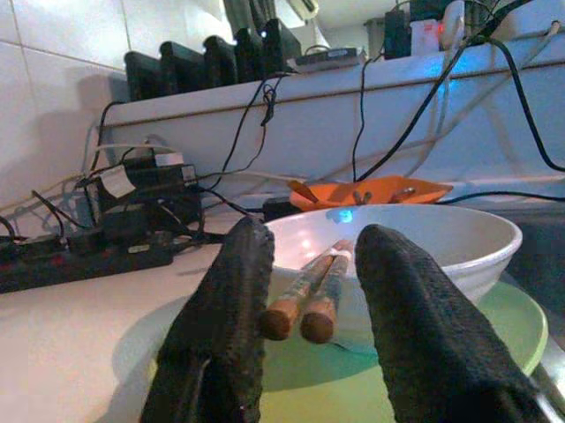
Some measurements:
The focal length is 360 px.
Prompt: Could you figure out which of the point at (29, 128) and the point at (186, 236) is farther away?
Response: point at (29, 128)

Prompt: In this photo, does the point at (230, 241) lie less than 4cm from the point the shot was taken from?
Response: no

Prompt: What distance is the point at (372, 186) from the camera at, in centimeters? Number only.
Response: 48.9

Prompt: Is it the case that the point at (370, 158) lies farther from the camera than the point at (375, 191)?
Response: yes

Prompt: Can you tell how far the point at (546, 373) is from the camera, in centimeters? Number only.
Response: 17.6

